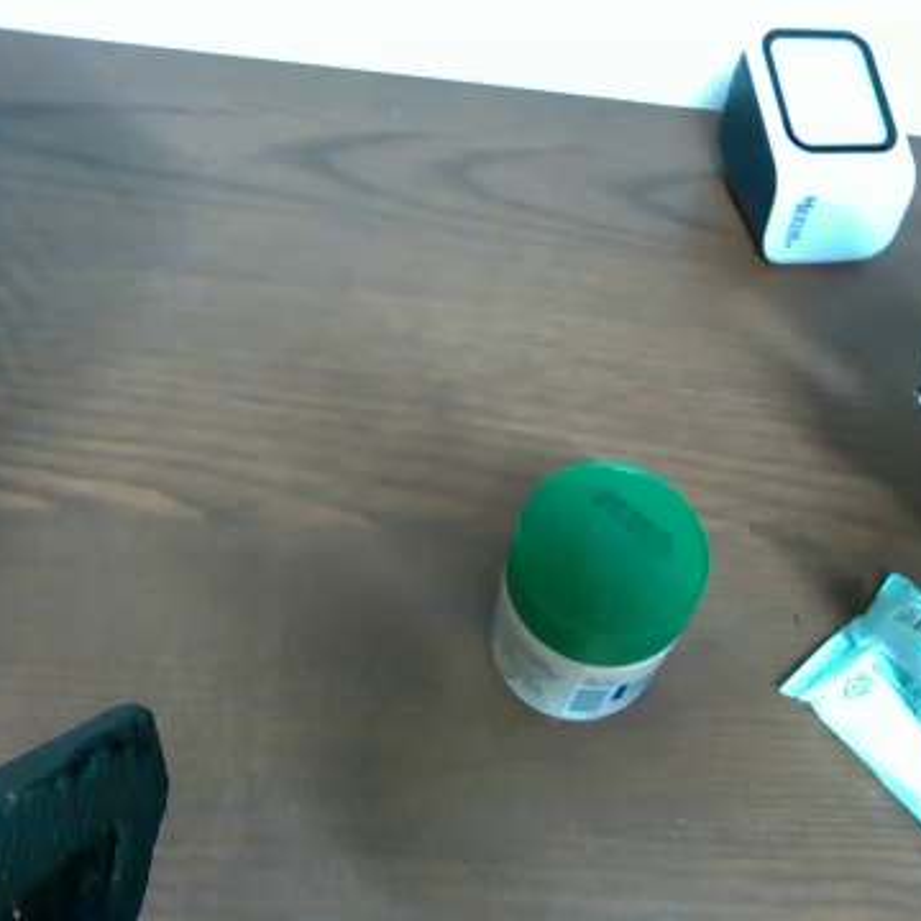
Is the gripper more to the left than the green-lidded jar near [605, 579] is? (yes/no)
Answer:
Yes.
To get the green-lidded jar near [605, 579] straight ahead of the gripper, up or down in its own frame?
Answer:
Down.
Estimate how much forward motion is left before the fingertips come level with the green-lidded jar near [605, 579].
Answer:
Approx. 0.152 m.
